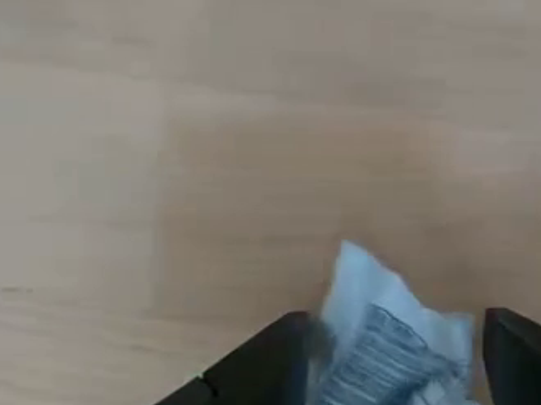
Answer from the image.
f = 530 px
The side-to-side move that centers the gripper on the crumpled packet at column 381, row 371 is 0.3 centimetres to the left.
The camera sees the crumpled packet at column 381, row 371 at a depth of 10.6 centimetres.
